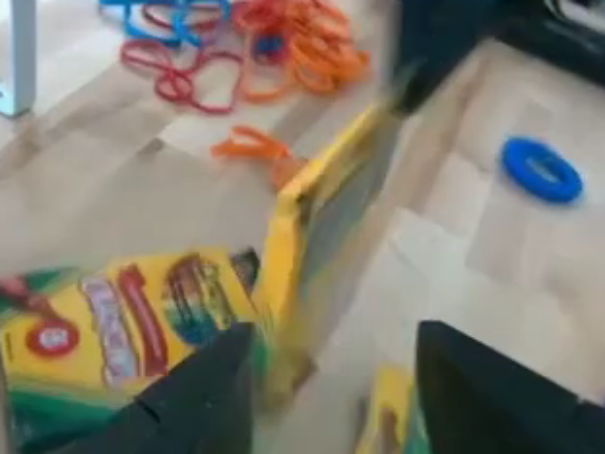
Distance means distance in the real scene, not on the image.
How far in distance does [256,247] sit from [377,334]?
0.227ft

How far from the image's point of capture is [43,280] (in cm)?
23.8

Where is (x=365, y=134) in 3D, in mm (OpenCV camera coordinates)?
(17, -26, 178)

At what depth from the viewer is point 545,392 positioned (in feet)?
0.256

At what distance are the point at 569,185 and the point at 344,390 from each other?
230mm

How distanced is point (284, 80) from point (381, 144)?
0.229m

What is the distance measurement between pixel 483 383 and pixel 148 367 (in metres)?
0.165

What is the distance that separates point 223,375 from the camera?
81mm

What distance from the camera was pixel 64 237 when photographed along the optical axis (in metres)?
0.271

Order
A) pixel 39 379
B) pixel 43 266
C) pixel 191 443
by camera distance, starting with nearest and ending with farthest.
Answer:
1. pixel 191 443
2. pixel 39 379
3. pixel 43 266

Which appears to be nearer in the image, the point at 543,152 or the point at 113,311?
the point at 113,311

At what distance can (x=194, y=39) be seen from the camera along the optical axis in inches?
16.15

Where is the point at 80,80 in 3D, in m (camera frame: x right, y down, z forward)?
(-0.127, -0.083, 0.354)

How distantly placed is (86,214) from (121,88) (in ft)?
0.348

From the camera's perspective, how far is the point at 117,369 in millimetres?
219

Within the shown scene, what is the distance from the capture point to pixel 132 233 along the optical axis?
0.283 metres

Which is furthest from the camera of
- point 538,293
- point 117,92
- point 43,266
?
point 117,92

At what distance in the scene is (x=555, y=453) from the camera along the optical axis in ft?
0.212

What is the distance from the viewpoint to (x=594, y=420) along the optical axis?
2.79 inches

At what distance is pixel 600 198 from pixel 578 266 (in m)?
0.081

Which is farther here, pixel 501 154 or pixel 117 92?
pixel 501 154

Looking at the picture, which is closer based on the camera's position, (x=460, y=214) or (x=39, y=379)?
(x=39, y=379)

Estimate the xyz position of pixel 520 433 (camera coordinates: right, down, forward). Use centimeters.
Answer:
(2.5, 2.3, 7.1)
